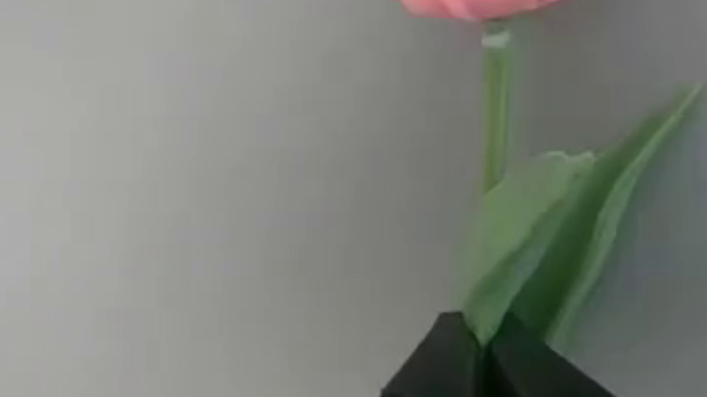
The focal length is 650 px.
Say the depth of pixel [89, 301]. Tell me briefly. Answer: That's 153 mm.
Give the 3D distance separating pixel [129, 395] and pixel [295, 226]. Tell me briefly. Answer: I'd say 68 mm.
Along the viewing direction, how far away is pixel [587, 188]? Tell me briefly. Answer: 103 mm.
How far does pixel [85, 214] lie from the point of view of this shot? Tell me briefly. Answer: Looks like 145 mm.
How far away from the viewer does pixel [129, 395] sit? Tell me briefly. Answer: Roughly 160 mm from the viewpoint.
Can you tell how far pixel [93, 115] is from the camera? Tell me briefly. Answer: About 135 mm.
Please tell me the depth of pixel [607, 381] as seen from the camera. Tell me briefly. Answer: Depth: 114 mm.
